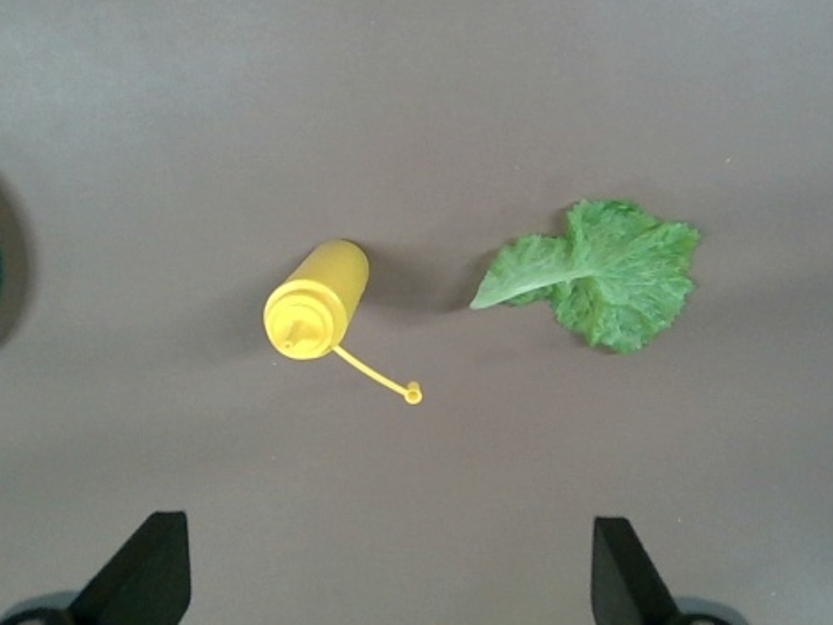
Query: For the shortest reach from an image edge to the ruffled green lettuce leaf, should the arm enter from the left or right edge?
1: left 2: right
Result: 2
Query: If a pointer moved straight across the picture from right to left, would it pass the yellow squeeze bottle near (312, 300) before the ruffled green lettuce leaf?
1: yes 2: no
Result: 2
